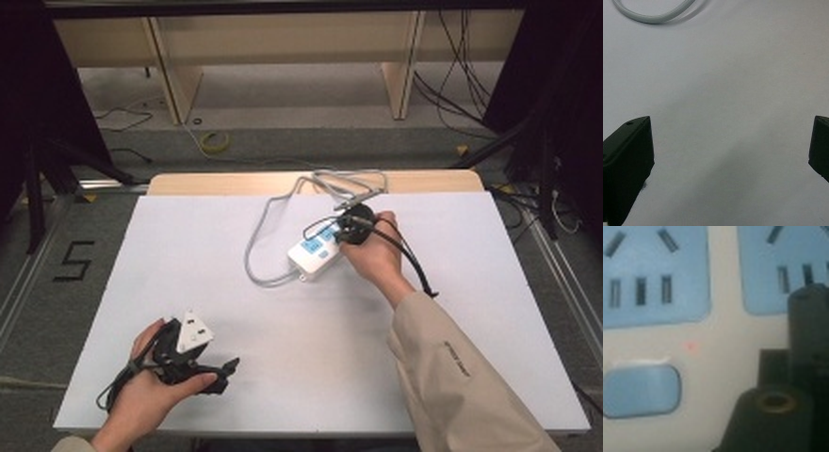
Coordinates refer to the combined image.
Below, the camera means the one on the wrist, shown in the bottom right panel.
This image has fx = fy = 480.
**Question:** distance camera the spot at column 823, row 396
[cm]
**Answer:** 7.6 centimetres

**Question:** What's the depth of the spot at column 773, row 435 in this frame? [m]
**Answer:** 0.065 metres

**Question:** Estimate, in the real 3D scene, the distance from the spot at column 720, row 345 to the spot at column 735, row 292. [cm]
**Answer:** 1.4 centimetres

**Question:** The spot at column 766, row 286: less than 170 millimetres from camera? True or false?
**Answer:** True

